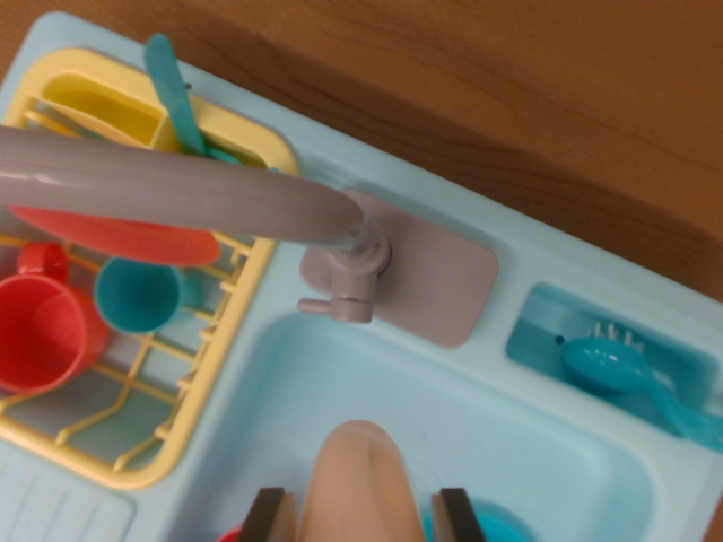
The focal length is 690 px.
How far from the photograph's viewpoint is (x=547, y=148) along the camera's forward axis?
42.6cm

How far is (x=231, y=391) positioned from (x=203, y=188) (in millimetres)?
187

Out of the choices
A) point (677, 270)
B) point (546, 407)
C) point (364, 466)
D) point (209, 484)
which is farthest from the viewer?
point (677, 270)

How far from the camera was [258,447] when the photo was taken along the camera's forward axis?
1.264ft

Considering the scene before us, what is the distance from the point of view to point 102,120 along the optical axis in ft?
1.17

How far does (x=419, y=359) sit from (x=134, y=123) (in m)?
0.20

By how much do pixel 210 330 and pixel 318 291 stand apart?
5.4 cm

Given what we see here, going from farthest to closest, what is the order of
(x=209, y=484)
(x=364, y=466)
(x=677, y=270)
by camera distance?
(x=677, y=270) → (x=209, y=484) → (x=364, y=466)

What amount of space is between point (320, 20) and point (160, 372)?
23.5 cm

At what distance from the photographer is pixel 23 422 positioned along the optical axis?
0.33 metres

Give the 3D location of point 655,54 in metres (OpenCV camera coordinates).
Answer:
(0.176, -0.136, 0.422)

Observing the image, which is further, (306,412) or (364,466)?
(306,412)

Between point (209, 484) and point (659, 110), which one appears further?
point (659, 110)

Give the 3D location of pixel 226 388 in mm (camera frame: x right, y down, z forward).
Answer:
(-66, 52, 329)

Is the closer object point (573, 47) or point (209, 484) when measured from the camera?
point (209, 484)

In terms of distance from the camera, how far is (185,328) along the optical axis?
1.279 ft

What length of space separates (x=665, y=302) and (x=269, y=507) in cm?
24.4

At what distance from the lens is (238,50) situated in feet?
1.44

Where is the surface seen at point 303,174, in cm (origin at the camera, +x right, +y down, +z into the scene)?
(-3.0, -5.0, 33.0)

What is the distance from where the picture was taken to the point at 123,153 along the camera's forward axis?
0.16 m

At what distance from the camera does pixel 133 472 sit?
32.9cm

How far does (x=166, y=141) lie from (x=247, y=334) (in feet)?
0.34

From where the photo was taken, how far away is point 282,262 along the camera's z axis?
0.33 m
